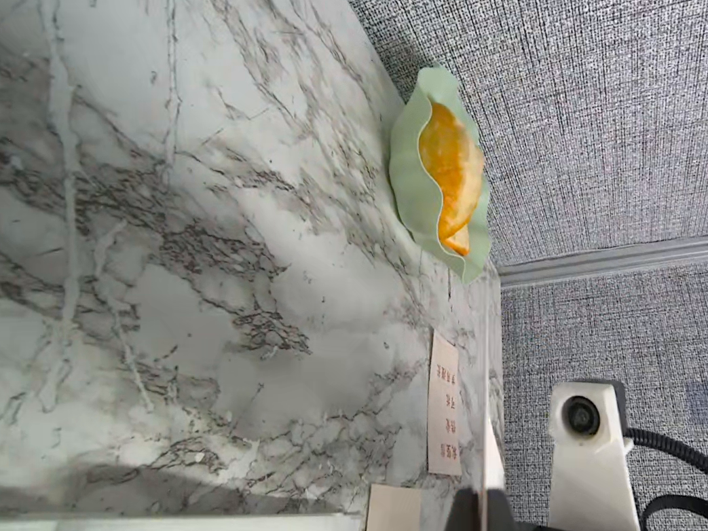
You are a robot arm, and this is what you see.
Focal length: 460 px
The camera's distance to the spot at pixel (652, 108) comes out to 52 centimetres.
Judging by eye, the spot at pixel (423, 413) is 47 centimetres from the camera.
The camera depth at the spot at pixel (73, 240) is 21 centimetres.
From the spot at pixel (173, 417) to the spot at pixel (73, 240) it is 8 centimetres.
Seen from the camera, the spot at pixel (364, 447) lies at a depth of 37 centimetres.
